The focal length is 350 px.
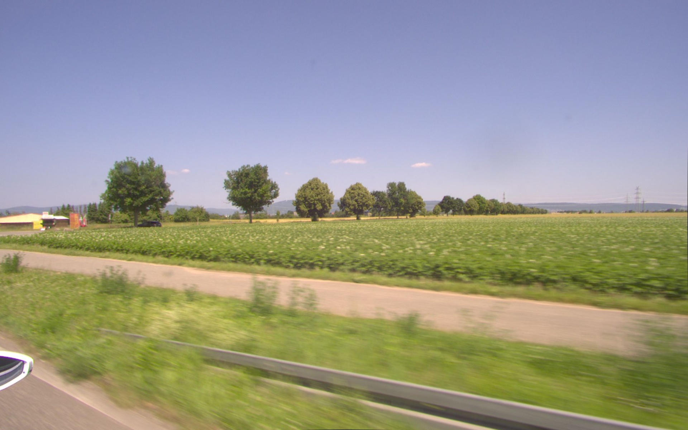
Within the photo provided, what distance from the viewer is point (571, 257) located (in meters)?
10.5

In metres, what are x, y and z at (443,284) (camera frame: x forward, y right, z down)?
(8.38, 2.36, 1.44)

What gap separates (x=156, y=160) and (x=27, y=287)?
193 feet

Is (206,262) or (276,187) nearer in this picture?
(206,262)

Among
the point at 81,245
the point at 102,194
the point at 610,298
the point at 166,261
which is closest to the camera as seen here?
the point at 610,298

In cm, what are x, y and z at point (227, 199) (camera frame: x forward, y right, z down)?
(7338, -2431, -449)

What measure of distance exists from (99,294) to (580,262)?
39.6 feet

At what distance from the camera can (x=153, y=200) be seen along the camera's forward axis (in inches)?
2279

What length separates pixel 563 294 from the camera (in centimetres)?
709

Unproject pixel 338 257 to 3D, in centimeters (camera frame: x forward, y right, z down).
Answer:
(1161, -18, 113)

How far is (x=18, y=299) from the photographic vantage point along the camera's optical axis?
646 cm

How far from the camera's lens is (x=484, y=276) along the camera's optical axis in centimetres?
957

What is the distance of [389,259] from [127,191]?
186ft

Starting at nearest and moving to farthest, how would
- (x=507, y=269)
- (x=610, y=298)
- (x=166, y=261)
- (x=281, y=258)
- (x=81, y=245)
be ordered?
(x=610, y=298) → (x=507, y=269) → (x=281, y=258) → (x=166, y=261) → (x=81, y=245)

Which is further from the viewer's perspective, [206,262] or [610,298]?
[206,262]

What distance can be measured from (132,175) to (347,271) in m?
57.6

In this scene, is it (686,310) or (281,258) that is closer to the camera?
(686,310)

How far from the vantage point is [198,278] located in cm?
1011

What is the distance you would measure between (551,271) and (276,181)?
72664 mm

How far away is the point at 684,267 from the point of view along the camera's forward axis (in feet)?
26.6

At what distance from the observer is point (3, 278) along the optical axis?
27.9ft

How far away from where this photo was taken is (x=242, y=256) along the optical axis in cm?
1400

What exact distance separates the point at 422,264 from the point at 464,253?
1728mm
